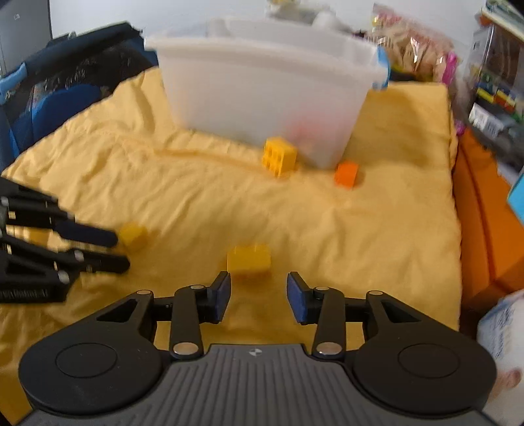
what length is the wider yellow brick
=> Roughly 0.031 metres.
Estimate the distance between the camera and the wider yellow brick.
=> Its depth is about 0.175 metres.
